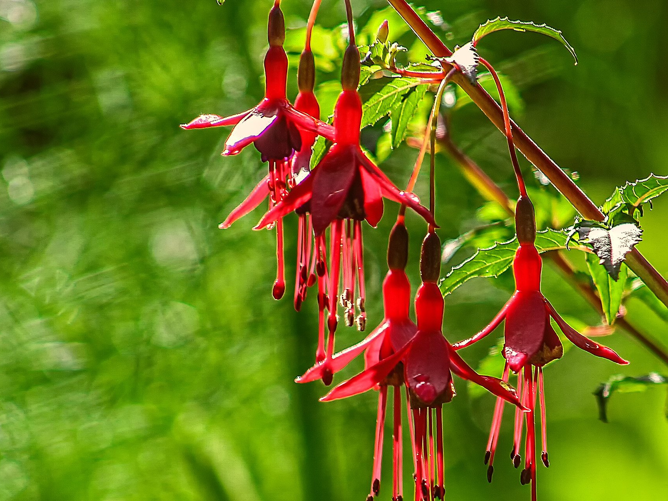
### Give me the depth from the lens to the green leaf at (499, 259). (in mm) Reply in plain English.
Close to 176 mm.

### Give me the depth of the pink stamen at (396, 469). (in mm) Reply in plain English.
Close to 169 mm.

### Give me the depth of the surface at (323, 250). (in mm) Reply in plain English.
Close to 166 mm.

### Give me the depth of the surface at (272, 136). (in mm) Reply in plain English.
Close to 155 mm.

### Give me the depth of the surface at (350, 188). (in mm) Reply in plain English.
Close to 150 mm.

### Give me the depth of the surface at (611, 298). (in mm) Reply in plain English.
Close to 178 mm.

